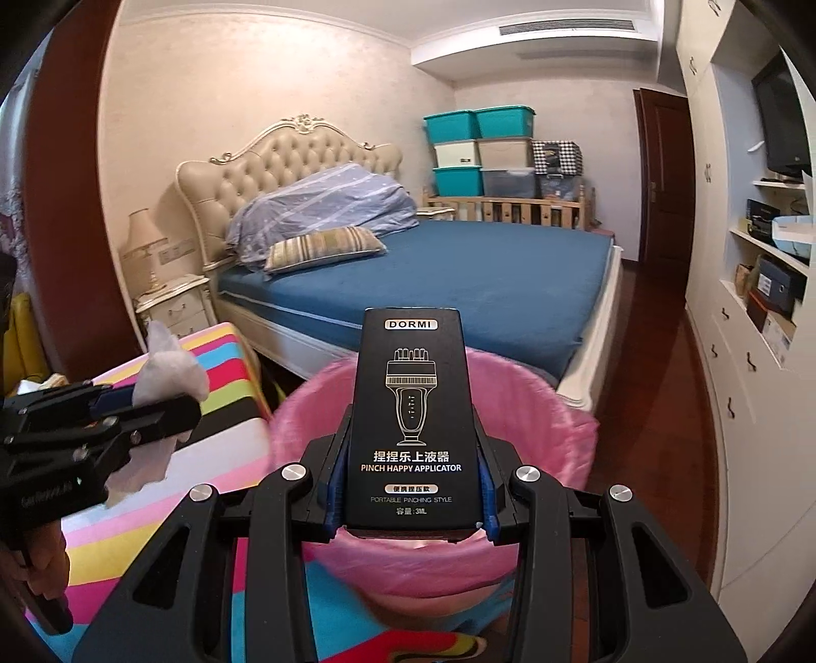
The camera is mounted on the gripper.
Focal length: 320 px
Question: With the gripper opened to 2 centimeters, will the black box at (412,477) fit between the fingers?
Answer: no

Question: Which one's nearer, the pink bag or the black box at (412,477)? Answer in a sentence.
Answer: Of the pink bag and the black box at (412,477), the camera is closer to the black box.

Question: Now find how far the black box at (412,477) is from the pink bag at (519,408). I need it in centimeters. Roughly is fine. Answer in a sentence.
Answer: The direct distance between the pink bag at (519,408) and the black box at (412,477) works out to 23 centimeters.

